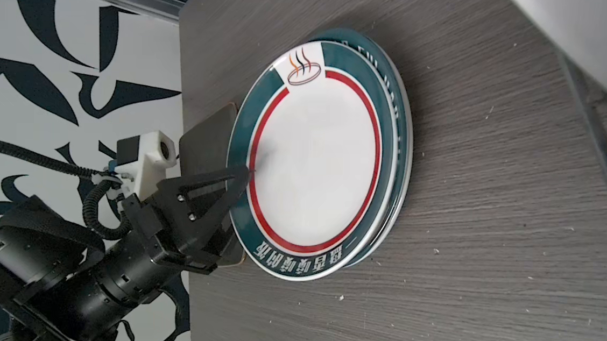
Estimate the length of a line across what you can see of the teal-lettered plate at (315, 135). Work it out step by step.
Actual size ≈ 20.0 cm
Edge pixels: (312, 42), (312, 278)
Size in pixels = 278 - 42 = 236 px
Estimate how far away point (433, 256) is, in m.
0.279
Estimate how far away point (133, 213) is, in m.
0.316
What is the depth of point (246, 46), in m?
0.493
